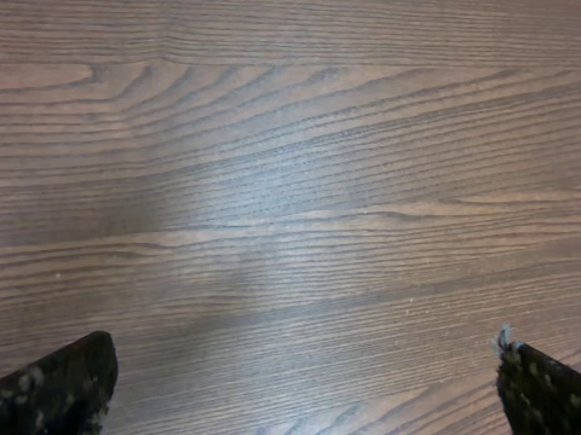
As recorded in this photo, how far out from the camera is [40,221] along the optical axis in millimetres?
277

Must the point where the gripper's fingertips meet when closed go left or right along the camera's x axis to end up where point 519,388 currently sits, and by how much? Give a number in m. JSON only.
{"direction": "right", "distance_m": 0.046}

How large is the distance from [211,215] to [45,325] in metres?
0.134

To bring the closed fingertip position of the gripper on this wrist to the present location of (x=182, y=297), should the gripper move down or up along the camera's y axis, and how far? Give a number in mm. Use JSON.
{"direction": "down", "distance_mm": 26}

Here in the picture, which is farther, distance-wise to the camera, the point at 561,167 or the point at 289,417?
the point at 561,167

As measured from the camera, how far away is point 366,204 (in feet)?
1.086

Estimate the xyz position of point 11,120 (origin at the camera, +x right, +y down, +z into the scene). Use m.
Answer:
(-0.188, -0.066, 0.275)

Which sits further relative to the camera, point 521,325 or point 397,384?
point 521,325

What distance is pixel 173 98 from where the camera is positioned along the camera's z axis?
0.980ft

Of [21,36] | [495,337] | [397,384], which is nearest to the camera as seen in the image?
[21,36]

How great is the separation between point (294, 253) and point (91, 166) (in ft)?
0.528

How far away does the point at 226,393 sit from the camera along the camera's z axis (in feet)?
0.991

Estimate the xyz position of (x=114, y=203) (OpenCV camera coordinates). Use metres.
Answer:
(-0.125, -0.010, 0.288)

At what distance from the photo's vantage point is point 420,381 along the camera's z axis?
13.34 inches

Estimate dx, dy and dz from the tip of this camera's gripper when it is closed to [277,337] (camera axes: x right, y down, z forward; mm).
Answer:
(-14, 61, 217)

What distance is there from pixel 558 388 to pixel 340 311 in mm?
257

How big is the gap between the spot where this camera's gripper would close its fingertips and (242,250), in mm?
216

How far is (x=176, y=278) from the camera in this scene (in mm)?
296

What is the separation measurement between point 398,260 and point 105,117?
0.255m

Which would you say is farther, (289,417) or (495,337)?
(495,337)

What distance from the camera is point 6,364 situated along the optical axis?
0.271m

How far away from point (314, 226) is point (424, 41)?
0.646 ft

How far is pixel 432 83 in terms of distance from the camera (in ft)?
1.143

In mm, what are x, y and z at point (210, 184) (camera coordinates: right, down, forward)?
(-60, -25, 303)

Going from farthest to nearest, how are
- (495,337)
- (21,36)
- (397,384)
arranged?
1. (495,337)
2. (397,384)
3. (21,36)

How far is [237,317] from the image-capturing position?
305mm

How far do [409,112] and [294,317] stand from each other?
0.202 meters
